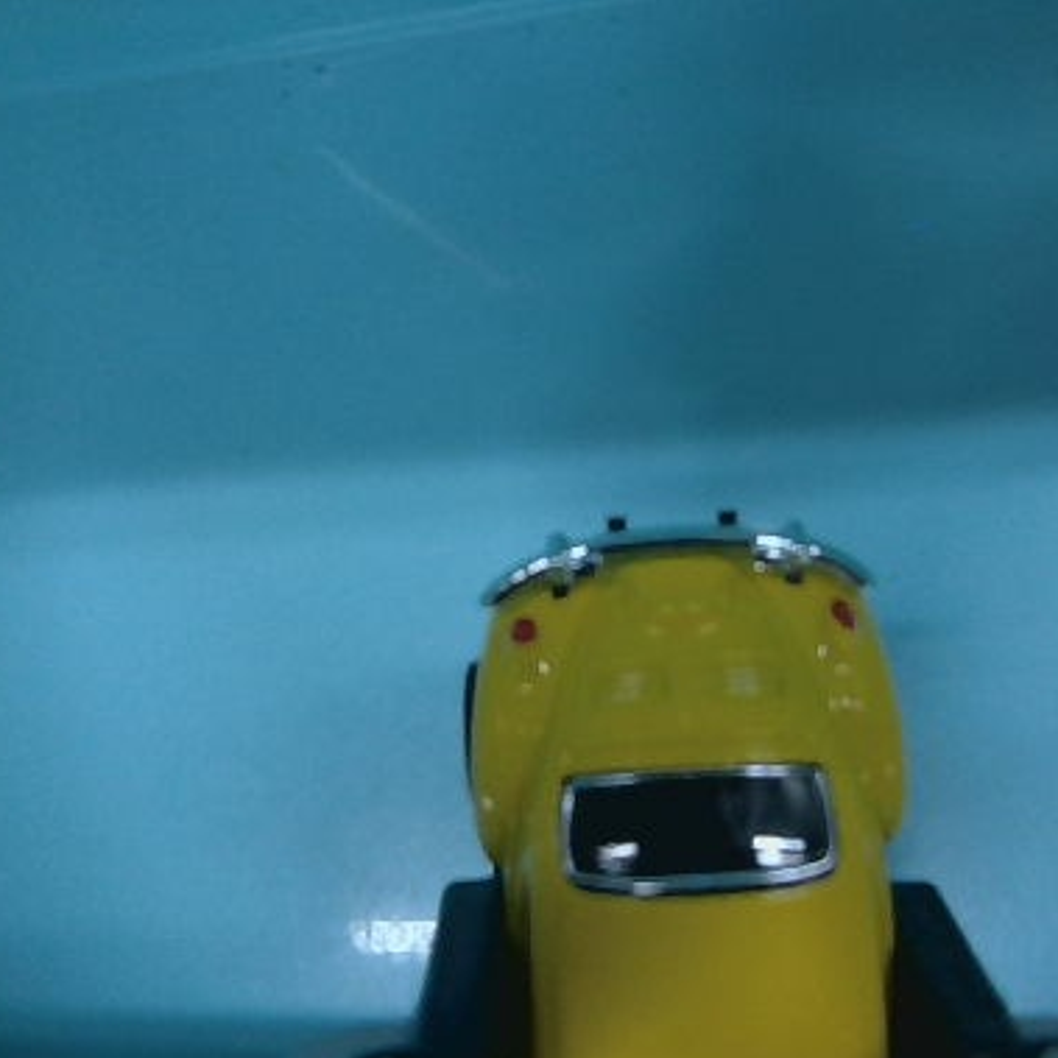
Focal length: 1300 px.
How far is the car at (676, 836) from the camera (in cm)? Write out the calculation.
Real span ≈ 4.2 cm
Edges: (481, 836), (891, 836)
Span in the image = 891 - 481 = 410 px
Distance = focal length * real span / span in the image = 1300 * 4.2 / 410 = 13.3 cm
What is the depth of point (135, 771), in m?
0.22
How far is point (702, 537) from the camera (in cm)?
14.4
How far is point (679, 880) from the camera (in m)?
0.12
